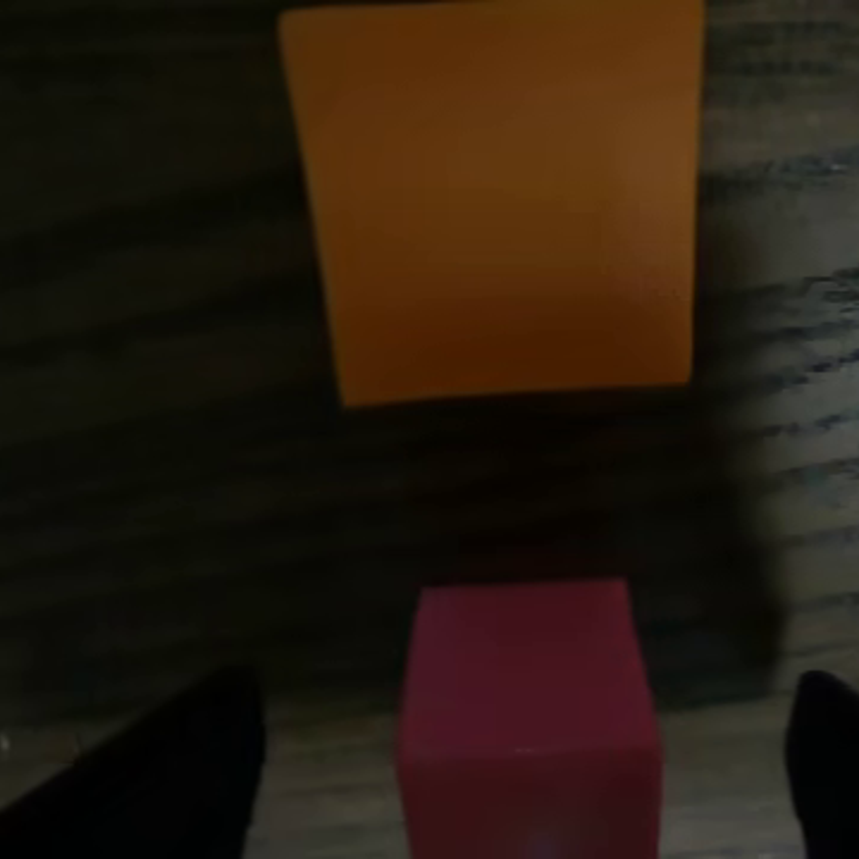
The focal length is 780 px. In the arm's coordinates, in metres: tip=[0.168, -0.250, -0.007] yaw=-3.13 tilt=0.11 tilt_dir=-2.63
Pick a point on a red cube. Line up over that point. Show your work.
Red cube: pixel (528, 762)
Where the gripper would land: (515, 687)
Gap right in the picture ≈ 0.000 m
Gap up in the picture ≈ 0.017 m (measured parallel to the ground, though from here the point appears below the landing spot)
Picture right, in the arm's axes = (cos(yaw), sin(yaw)) = (cos(-3.13), sin(-3.13)) = (-1.000, -0.012)
Picture up, in the arm's axes = (-sin(yaw), cos(yaw)) = (0.012, -1.000)
Move = gap right * picture right + gap up * picture up = 0.000 * (-1.000, -0.012) + 0.017 * (0.012, -1.000) = (0.000, -0.017) m
Goal = tip + move = (0.168, -0.250) + (0.000, -0.017) = (0.168, -0.267) m
Length of the move = sqrt(0.000^2 + (-0.017)^2) = 0.017 m
Lined up to begin with (within 0.02 m)? 0.017 < 0.02, so yes
